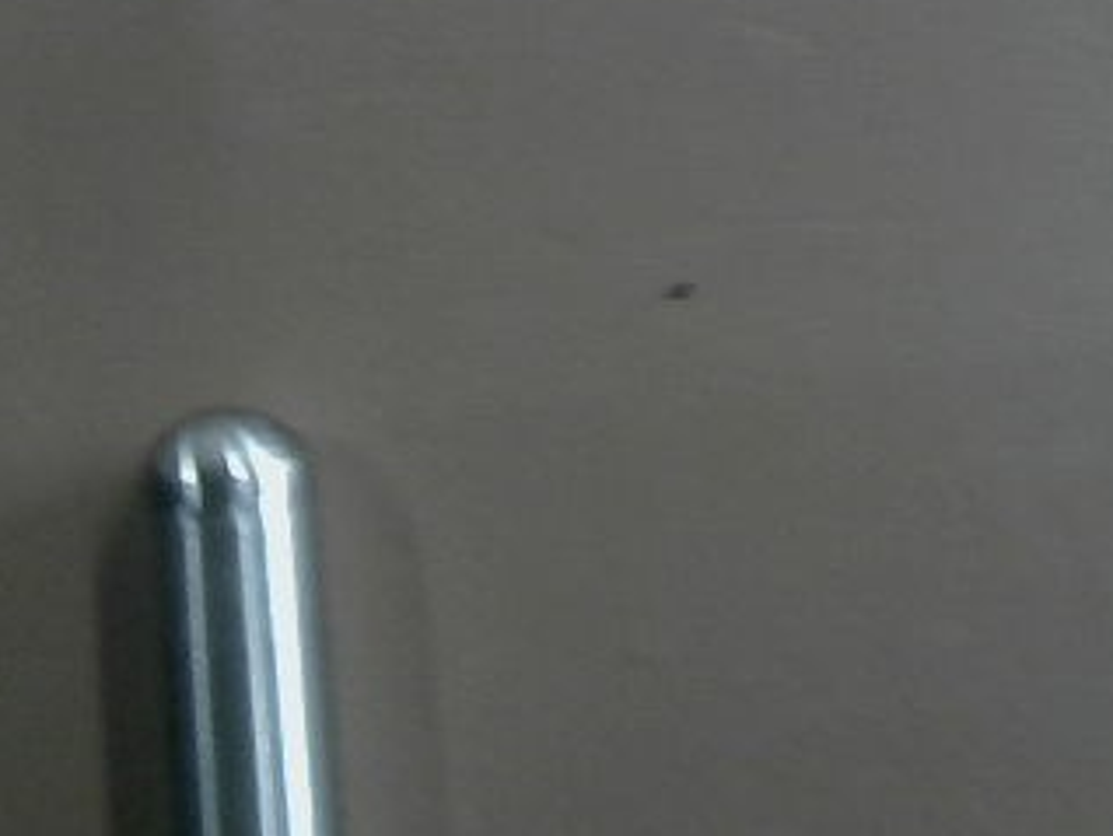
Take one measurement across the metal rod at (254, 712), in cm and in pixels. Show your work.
Real span: about 2.1 cm
Opposite edges: (181, 718), (324, 708)
Span in the image = sqrt((324 - 181)^2 + (718 - 708)^2) = 143 px
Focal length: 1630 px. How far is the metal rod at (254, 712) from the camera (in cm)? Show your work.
Distance = focal length * real span / span in the image = 1630 * 2.1 / 143 = 23.9 cm
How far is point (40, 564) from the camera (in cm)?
23.8
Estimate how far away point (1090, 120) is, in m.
0.237
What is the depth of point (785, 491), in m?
0.237
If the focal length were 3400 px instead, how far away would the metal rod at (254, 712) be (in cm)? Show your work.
Distance = focal length * real span / span in the image = 3400 * 2.1 / 143 = 49.9 cm
